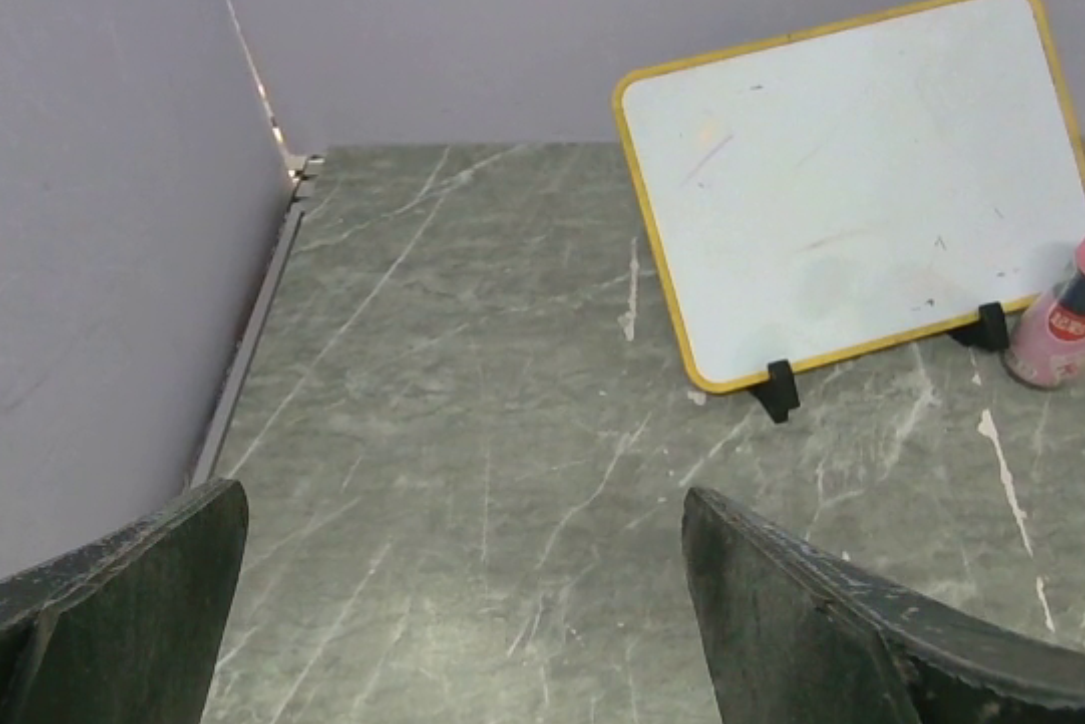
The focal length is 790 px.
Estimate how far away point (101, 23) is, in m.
0.463
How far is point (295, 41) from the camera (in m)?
0.642
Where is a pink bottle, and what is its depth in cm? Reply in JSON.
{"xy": [1061, 337], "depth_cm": 46.3}
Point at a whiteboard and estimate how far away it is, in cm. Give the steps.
Position in the image: (853, 183)
Opposite edges: (652, 240), (1073, 122)
Size in the image = sqrt((1073 - 652)**2 + (240 - 122)**2) = 437 px
True size ~ 29.7 cm
Distance from the camera = focal length * true size / size in the image = 790 * 29.7 / 437 = 53.7 cm
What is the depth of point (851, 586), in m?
0.095
